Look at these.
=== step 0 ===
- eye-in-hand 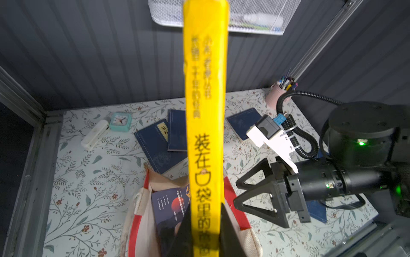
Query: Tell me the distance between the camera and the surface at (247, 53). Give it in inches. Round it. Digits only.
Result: 25
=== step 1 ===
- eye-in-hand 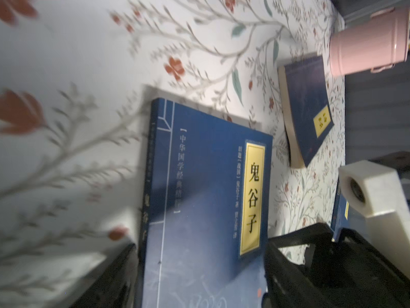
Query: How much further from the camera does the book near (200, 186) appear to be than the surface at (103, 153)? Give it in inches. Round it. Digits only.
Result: 1
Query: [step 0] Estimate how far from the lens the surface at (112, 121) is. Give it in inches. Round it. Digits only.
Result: 21
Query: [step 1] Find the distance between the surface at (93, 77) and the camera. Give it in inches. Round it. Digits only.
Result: 3
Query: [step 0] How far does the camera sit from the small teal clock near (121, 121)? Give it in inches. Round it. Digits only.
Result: 21
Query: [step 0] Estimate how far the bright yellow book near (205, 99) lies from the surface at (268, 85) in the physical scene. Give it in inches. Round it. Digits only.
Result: 37
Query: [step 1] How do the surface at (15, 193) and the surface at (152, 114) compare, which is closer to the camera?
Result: surface at (15, 193)
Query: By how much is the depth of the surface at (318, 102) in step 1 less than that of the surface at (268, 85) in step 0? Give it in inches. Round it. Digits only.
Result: 22
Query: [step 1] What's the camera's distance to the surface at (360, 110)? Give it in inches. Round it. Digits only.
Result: 22
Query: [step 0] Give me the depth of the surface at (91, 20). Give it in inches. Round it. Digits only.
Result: 15
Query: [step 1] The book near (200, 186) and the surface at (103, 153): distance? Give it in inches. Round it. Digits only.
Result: 2
